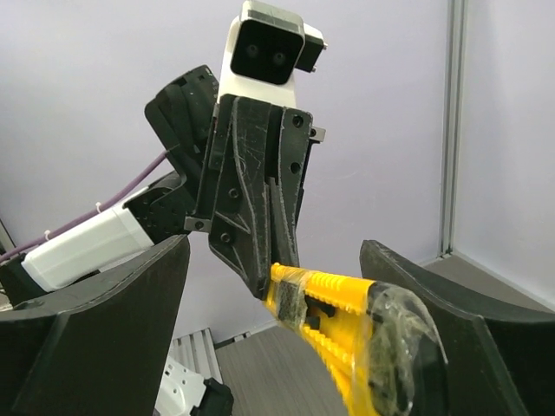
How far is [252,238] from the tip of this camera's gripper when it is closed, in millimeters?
30

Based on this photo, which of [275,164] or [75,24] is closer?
[275,164]

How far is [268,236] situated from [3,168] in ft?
2.061

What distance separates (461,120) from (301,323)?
92.1cm

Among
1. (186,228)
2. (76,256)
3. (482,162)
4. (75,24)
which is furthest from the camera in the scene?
(482,162)

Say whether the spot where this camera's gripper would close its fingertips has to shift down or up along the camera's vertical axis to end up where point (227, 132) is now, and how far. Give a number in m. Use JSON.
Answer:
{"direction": "up", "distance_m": 0.067}

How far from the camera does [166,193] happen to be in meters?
0.321

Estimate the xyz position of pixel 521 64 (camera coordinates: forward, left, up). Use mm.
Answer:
(687, -497, 293)

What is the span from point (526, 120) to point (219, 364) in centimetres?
84.0

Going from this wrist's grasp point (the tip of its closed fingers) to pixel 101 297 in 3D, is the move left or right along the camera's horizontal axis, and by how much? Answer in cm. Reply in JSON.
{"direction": "left", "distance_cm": 4.0}

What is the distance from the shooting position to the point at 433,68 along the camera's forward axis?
0.806m

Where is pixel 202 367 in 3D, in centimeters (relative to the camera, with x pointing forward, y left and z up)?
(73.8, 16.7, -34.9)

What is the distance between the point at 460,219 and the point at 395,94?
414mm

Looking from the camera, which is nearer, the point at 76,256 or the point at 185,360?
the point at 76,256

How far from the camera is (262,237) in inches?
6.92

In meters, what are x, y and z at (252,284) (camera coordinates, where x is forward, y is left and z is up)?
(0.167, 0.013, -0.038)

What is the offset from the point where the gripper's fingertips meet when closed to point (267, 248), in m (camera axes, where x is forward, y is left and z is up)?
(0.023, 0.003, -0.003)

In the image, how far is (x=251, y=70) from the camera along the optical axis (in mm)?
231

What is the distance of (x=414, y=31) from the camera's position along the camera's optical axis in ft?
2.483

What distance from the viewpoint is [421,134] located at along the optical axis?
2.830ft

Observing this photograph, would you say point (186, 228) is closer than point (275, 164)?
No

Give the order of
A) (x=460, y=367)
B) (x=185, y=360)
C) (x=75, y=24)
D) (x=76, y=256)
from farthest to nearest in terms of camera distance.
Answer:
(x=185, y=360), (x=75, y=24), (x=76, y=256), (x=460, y=367)

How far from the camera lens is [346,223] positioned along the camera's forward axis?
0.877 metres

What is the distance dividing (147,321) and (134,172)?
61.2cm

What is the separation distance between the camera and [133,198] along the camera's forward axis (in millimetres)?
329

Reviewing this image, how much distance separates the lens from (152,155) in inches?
25.94

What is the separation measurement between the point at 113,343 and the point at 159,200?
0.833ft
